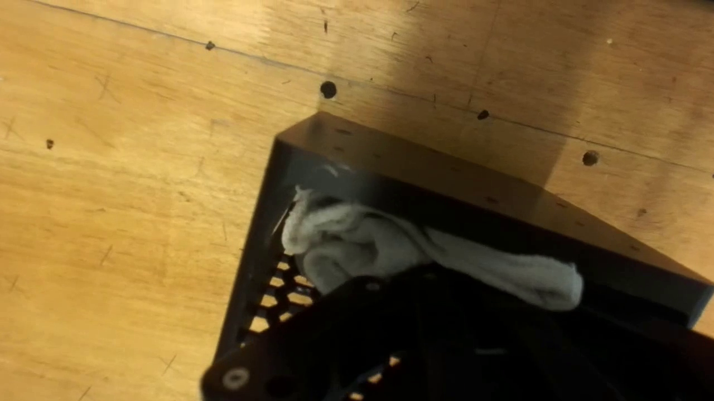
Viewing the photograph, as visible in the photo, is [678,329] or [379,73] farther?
[379,73]

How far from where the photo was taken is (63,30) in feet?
0.744

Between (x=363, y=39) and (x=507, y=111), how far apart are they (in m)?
0.092

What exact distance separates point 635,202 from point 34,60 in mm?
361

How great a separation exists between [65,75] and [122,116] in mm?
37

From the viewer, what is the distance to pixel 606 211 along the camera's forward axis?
0.251 m

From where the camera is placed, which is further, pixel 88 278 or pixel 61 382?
pixel 61 382

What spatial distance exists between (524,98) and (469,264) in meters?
0.149

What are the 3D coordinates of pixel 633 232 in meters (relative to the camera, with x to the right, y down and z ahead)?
(0.171, 0.018, 0.254)

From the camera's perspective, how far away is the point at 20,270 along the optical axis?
0.265 metres

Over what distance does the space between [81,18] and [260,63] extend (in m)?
0.100

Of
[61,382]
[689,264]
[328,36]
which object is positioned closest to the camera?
[328,36]

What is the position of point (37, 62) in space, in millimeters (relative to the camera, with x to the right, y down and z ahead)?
(-182, -79, 231)

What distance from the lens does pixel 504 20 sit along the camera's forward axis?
0.223 metres

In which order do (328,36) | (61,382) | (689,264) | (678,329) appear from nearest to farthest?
(678,329)
(328,36)
(689,264)
(61,382)

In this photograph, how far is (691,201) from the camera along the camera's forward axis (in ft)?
0.816

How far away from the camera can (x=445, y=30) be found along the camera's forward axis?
0.224 m

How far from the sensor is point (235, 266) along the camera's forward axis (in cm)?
26.3

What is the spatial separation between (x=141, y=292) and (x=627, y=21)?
331 mm

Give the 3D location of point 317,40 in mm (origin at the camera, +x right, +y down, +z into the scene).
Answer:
(-23, -90, 226)

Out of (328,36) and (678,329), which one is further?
(328,36)

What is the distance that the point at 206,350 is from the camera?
0.917ft

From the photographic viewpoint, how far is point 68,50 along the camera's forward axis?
229 mm
